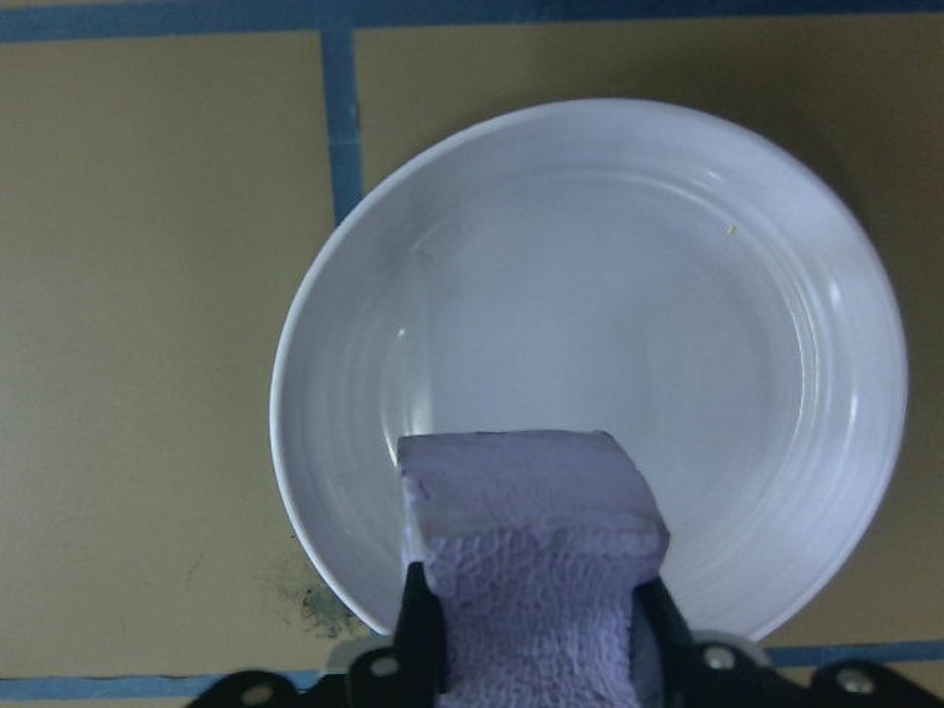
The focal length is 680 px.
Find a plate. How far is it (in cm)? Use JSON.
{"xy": [627, 269], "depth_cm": 22.3}
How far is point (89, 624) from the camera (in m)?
0.26
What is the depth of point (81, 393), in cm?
23.5
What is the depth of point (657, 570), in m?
0.14
